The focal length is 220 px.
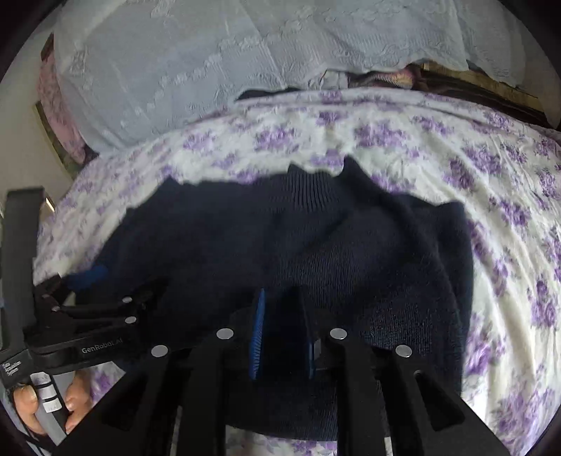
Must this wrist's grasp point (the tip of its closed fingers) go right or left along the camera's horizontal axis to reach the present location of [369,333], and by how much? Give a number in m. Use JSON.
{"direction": "right", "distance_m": 0.042}

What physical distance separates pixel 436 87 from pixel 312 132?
0.35m

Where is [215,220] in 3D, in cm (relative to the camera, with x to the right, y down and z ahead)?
(-5.8, -1.6, 18.1)

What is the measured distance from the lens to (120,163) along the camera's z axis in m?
0.51

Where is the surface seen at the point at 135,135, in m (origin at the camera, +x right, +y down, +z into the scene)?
(-0.559, -0.391, 0.614)

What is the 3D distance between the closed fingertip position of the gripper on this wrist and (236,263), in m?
0.04

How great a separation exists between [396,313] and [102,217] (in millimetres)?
429

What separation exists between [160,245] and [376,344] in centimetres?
18.7

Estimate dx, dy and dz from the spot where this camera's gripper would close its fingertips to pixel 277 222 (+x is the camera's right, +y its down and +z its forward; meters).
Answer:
(-0.005, -0.049, 0.031)

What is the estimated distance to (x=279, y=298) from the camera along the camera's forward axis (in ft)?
0.40

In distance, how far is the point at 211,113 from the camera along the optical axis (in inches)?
18.23

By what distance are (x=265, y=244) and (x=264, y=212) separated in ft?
0.12

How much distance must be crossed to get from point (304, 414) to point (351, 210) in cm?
13.6

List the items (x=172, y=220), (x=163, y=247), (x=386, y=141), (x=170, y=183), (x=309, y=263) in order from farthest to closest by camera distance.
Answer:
(x=170, y=183) > (x=386, y=141) > (x=172, y=220) > (x=163, y=247) > (x=309, y=263)

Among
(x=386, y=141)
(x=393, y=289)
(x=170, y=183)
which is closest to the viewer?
(x=393, y=289)

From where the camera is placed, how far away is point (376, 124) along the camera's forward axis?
248 mm

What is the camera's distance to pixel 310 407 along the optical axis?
8.1 cm

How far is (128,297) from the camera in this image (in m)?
0.11

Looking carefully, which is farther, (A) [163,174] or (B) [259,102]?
(B) [259,102]

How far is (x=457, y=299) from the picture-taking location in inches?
3.73

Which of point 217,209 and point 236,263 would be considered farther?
point 217,209

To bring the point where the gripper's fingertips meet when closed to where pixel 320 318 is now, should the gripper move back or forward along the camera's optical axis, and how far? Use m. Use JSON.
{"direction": "back", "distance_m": 0.040}

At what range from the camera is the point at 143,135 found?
0.61 metres

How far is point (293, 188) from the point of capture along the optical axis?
186 mm

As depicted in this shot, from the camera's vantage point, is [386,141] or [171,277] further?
[386,141]

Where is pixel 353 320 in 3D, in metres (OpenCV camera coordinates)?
(0.036, 0.041, 0.101)

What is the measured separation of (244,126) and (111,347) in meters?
0.38
